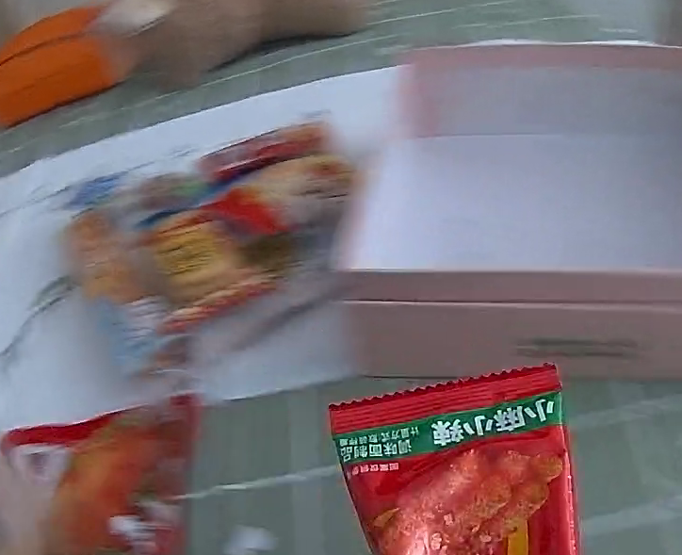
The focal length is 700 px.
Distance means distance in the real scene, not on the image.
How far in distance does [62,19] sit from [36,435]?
0.445 meters

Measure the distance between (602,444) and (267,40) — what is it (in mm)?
472

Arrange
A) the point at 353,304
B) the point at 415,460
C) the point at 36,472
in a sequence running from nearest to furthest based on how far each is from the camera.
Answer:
the point at 415,460 → the point at 353,304 → the point at 36,472

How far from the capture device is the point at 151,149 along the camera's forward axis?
1.738 ft

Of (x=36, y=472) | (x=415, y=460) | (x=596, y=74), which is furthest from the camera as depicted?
(x=596, y=74)

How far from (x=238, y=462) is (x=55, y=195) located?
31.8cm

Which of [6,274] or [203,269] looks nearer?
[203,269]

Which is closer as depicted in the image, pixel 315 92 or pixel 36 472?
pixel 36 472

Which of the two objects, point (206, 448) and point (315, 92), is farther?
point (315, 92)

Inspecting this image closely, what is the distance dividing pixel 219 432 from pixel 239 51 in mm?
382

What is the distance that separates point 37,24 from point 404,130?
443 millimetres

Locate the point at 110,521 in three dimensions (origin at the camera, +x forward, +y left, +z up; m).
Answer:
(0.280, 0.103, -0.099)

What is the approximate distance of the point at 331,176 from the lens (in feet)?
1.255

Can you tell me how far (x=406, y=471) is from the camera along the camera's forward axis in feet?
0.434

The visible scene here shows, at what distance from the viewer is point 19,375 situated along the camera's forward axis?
1.277ft

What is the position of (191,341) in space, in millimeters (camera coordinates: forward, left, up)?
(342, 74, -29)

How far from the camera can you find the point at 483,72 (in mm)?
405

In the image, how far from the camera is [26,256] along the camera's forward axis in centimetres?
47.2

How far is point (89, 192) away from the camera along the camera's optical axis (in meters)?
0.485

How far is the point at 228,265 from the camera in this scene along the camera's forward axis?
1.142ft

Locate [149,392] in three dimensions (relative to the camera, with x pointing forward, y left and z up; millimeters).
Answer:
(351, 100, -55)

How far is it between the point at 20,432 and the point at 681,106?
1.375 ft

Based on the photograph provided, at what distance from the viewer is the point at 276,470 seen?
30.0cm
